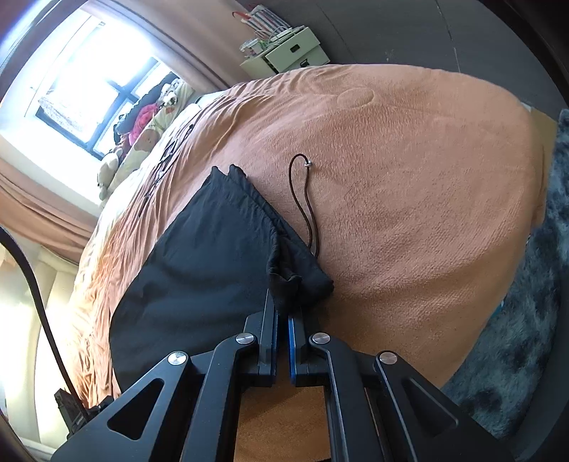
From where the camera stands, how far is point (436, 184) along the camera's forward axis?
0.143 meters

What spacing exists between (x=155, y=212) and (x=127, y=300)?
0.264 metres

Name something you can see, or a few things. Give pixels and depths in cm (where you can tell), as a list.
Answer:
- blanket (409, 199): 15.3 cm
- grey rug (526, 338)
- white box (288, 50): 101.5 cm
- dark drawstring (302, 199): 22.1 cm
- pants (199, 256): 23.1 cm

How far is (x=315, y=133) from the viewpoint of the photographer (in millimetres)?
255

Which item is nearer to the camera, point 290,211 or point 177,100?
point 290,211

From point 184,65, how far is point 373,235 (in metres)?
1.676

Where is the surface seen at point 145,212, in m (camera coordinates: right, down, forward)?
(-0.371, -0.080, 0.533)

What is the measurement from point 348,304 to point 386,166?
0.402ft

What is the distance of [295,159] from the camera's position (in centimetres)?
25.4

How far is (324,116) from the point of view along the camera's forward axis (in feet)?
0.855

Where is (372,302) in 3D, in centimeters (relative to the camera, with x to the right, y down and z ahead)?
(6.0, 4.1, 14.2)

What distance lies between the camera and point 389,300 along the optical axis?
0.442 ft

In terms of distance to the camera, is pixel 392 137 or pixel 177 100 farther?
pixel 177 100

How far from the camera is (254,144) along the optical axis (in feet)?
1.103

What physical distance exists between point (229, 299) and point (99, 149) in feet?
8.466

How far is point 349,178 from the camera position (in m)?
0.197

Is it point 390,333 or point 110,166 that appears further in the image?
point 110,166

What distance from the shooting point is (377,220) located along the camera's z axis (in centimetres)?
16.4
